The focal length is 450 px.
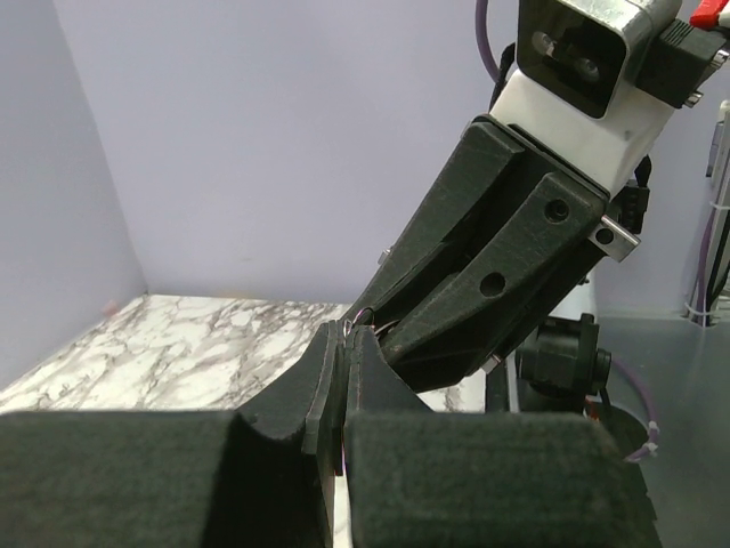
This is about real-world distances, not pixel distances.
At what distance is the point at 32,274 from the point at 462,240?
801 mm

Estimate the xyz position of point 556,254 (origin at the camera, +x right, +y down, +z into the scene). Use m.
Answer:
(0.064, -0.009, 0.152)

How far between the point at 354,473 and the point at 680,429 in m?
0.609

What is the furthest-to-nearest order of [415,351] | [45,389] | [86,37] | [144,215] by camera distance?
[144,215]
[86,37]
[45,389]
[415,351]

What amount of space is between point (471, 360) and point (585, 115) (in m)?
0.104

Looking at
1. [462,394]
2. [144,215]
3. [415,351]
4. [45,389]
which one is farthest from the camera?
[144,215]

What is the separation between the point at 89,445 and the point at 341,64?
741 millimetres

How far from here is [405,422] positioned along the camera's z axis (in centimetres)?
3.4

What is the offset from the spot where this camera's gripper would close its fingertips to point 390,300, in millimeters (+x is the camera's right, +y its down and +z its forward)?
(15, -11, 17)

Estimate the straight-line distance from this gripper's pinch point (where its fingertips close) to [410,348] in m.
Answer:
0.025

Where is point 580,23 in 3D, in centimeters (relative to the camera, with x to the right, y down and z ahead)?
(6.3, -7.7, 13.2)

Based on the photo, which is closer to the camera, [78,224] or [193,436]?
[193,436]

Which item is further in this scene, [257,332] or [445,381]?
[257,332]

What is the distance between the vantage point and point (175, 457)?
0.032 metres

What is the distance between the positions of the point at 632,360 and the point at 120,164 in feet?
3.089

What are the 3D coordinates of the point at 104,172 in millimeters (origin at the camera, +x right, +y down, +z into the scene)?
(-508, -204, 850)

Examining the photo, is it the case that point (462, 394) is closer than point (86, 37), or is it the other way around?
point (462, 394)

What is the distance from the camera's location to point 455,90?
26.30 inches

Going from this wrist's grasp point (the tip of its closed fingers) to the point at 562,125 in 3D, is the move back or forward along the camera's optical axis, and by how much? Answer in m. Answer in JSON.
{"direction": "forward", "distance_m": 0.019}

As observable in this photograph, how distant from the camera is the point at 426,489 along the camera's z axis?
1.21 inches

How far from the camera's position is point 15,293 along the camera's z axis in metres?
0.697

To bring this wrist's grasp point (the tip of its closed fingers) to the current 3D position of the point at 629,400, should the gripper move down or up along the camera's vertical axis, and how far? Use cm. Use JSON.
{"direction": "down", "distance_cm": 13.2}

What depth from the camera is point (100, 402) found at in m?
0.626

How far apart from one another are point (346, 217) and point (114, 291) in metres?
0.497

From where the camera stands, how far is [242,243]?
0.870 m

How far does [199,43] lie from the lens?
72.3 cm

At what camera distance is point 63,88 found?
0.756m
